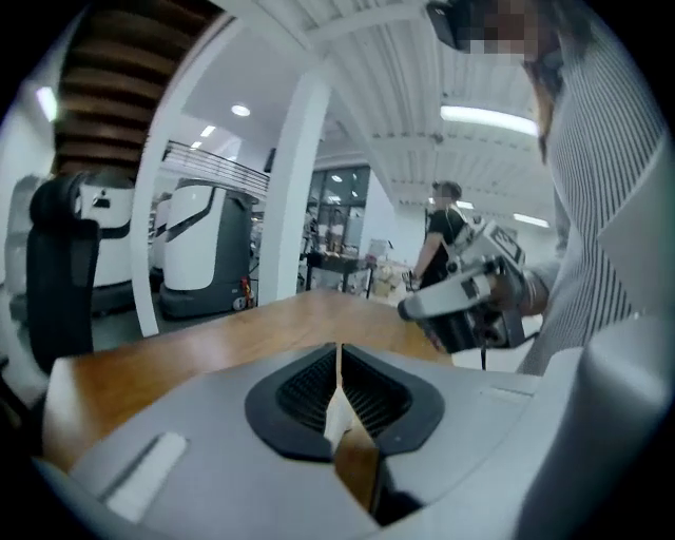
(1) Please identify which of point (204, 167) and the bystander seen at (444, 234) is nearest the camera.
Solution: The bystander seen at (444, 234).
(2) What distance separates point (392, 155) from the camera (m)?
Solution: Approximately 2.54 meters.
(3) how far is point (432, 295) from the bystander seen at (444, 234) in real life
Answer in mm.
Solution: Approximately 1023 millimeters.
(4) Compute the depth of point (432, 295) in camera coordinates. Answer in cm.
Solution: Approximately 14 centimeters.
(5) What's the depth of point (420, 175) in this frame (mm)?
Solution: Approximately 3025 millimeters.
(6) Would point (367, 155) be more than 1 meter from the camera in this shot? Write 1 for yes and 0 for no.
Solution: 1
